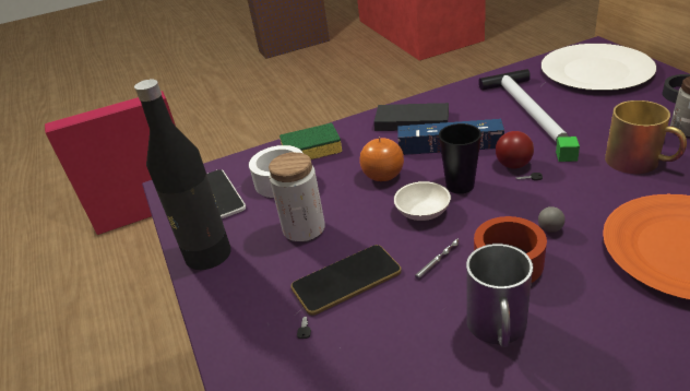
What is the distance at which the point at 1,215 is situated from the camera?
2.476m

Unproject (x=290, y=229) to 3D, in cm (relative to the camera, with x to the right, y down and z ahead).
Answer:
(-8.7, 5.5, 94.0)

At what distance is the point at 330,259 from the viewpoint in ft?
2.999

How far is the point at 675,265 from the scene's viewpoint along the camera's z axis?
0.804 metres

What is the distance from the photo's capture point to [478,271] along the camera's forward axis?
76.0cm

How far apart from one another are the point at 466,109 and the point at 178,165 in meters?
0.658

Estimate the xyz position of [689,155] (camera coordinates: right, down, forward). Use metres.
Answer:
(0.606, -0.070, 1.013)

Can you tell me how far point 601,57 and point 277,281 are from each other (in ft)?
3.122

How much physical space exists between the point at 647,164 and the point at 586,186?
11.0cm

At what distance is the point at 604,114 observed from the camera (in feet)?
3.805

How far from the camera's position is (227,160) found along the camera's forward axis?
1.197m

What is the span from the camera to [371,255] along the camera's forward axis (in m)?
0.898

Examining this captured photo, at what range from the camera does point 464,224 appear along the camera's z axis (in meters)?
0.941

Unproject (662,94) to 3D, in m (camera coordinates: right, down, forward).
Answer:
(0.653, -0.208, 1.194)

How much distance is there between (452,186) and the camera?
3.291 ft
